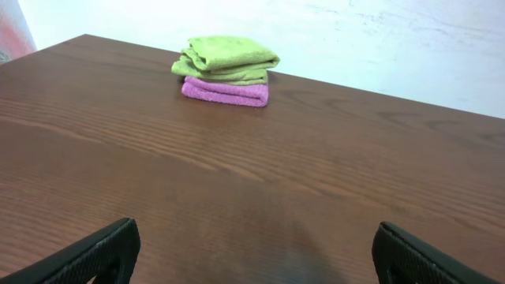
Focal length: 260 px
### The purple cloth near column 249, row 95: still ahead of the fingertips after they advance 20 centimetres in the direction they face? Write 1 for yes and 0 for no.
1

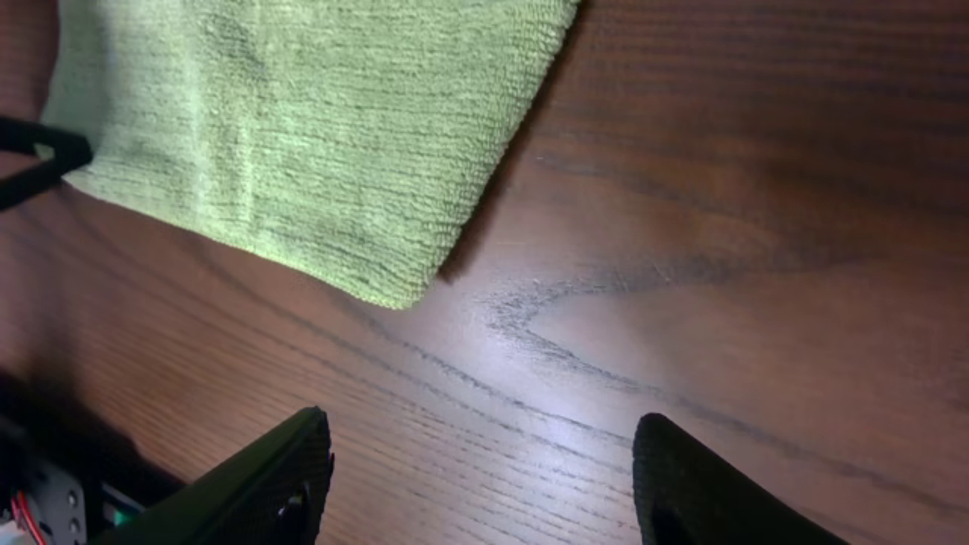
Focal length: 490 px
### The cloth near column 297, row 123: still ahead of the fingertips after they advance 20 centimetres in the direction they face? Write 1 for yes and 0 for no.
0

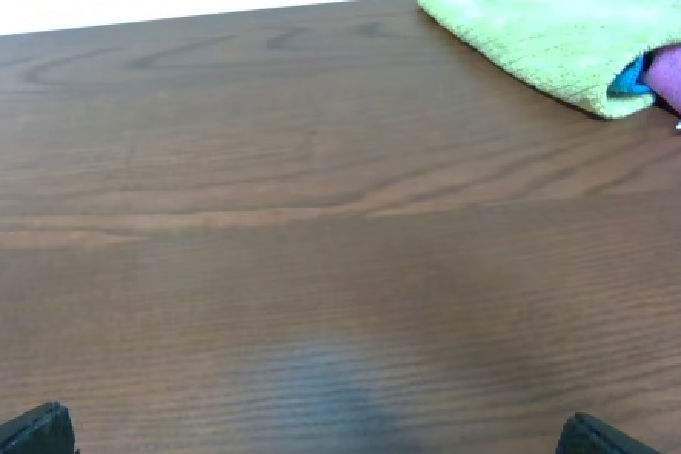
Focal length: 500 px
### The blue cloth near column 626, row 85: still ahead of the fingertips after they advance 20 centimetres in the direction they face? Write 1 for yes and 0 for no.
1

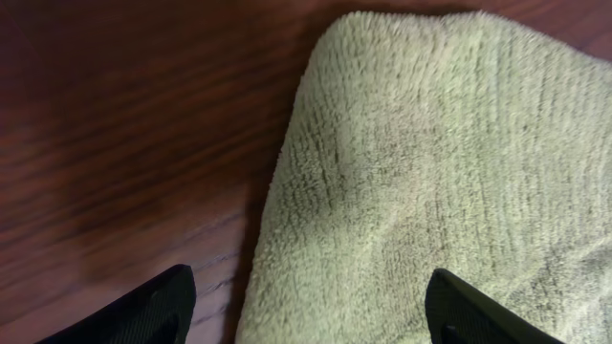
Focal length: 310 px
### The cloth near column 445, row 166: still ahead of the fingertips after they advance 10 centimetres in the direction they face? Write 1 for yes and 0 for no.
0

